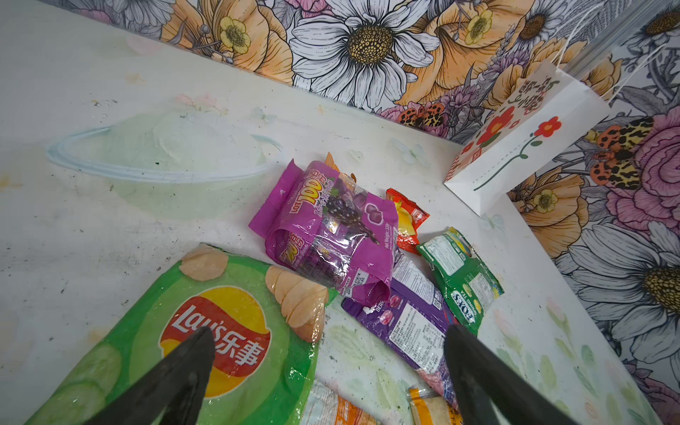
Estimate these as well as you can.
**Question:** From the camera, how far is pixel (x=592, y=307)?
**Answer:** 22.9 inches

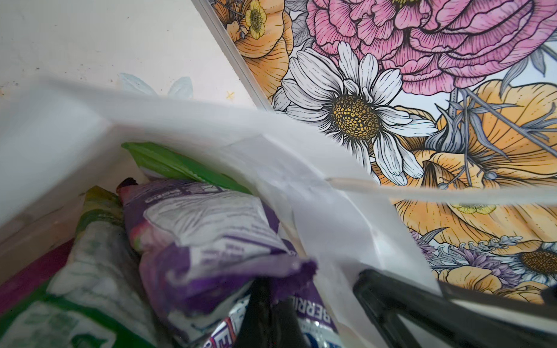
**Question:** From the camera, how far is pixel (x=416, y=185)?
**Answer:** 16.6 inches

